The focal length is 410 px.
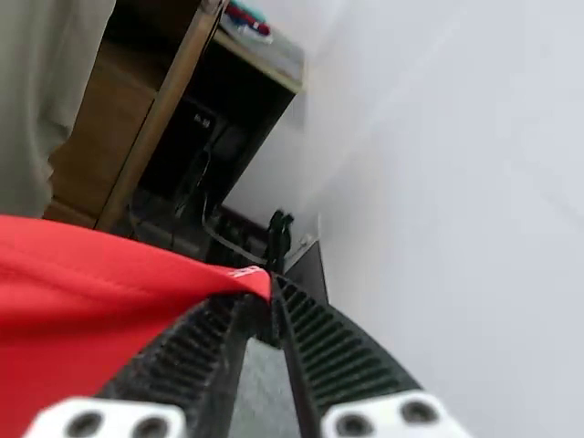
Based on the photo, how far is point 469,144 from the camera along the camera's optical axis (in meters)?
0.669

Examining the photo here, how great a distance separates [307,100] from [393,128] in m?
0.294

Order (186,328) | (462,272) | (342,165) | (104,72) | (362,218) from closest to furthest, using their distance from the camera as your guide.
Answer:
(186,328), (462,272), (104,72), (362,218), (342,165)

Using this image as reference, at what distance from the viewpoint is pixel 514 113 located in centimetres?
61.2

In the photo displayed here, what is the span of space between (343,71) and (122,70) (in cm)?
55.5

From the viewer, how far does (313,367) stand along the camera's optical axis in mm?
90

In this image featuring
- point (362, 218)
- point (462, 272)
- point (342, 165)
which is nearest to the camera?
point (462, 272)

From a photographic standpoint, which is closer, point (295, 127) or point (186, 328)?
point (186, 328)

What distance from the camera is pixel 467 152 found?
666 millimetres

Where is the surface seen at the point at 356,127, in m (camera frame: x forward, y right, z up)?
(1.022, 0.172, 0.212)

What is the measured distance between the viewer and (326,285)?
86.1 cm

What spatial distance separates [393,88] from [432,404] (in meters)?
0.956

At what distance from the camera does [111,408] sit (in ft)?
0.239

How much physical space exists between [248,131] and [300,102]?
0.160 meters

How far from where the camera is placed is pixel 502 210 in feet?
1.840

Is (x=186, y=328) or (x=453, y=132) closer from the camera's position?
(x=186, y=328)

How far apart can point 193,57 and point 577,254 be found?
654mm

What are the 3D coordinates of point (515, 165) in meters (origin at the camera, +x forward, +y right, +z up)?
(0.572, 0.314, 0.066)

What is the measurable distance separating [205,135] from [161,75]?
1.081 ft

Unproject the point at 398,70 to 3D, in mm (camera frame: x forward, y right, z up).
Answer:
(940, 253, 323)

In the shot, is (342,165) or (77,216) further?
(342,165)

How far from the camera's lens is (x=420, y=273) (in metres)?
0.645

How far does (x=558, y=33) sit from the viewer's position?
1.954ft
